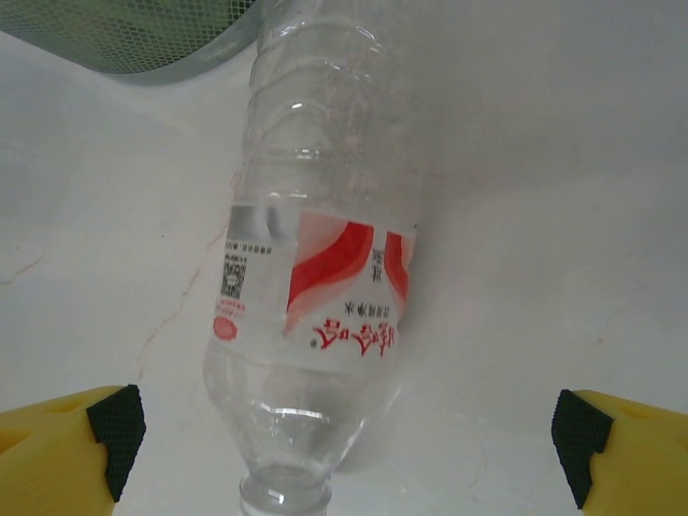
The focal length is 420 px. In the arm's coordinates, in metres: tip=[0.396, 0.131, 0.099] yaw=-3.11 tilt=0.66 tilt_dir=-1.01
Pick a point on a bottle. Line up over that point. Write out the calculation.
Bottle: pixel (317, 290)
Where the gripper would land: (421, 358)
Gap right in the picture ≈ -0.017 m
Gap up in the picture ≈ 0.026 m
Picture right, in the arm's axes = (cos(yaw), sin(yaw)) = (cos(-3.11), sin(-3.11)) = (-1.000, -0.032)
Picture up, in the arm's axes = (-sin(yaw), cos(yaw)) = (0.032, -1.000)
Move = gap right × picture right + gap up × picture up = -0.017 × (-1.000, -0.032) + 0.026 × (0.032, -1.000) = (0.018, -0.025) m
Target = tip + move = (0.396, 0.131) + (0.018, -0.025) = (0.414, 0.106) m
Length of the move = √(0.018² + (-0.025)²) = 0.031 m
Lined up to begin with (within 0.02 m)? 0.031 ≥ 0.02, so no
